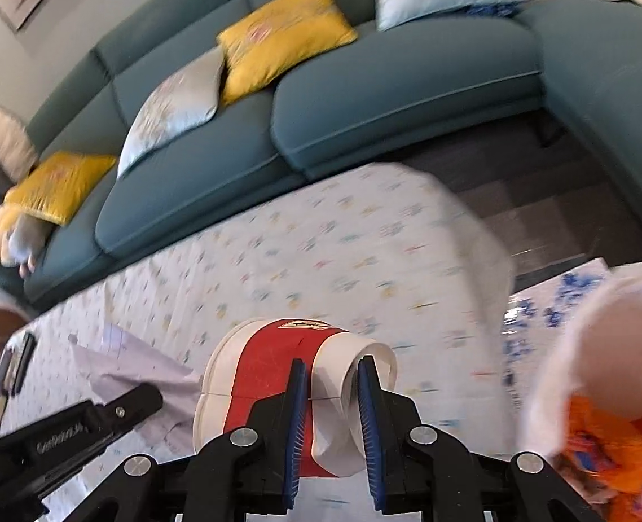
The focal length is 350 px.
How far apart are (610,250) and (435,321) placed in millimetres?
694

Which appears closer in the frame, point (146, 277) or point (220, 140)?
point (146, 277)

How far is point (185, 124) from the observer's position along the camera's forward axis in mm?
928

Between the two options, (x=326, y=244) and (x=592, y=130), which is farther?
(x=592, y=130)

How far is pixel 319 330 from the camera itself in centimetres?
14.4

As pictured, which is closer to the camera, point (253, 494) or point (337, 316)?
point (253, 494)

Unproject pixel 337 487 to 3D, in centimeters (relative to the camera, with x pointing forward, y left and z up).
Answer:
(22.5, -1.1, -17.0)

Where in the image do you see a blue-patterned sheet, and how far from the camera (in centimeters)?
(557, 300), 44.4 centimeters

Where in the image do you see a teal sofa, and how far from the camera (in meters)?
[387,91], 0.727 meters

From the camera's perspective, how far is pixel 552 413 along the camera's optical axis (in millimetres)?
168

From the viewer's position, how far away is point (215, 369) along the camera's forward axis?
159 mm

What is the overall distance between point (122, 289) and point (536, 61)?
3.297 ft

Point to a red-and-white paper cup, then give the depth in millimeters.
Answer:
(275, 368), 141 millimeters

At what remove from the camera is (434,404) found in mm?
233

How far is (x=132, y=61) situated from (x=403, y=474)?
5.505 feet

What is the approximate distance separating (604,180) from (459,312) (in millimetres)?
862

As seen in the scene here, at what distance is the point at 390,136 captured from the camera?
822mm

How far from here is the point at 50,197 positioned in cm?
109.1

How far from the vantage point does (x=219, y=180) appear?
87.4cm

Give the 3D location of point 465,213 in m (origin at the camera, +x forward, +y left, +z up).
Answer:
(0.422, -0.186, 0.064)
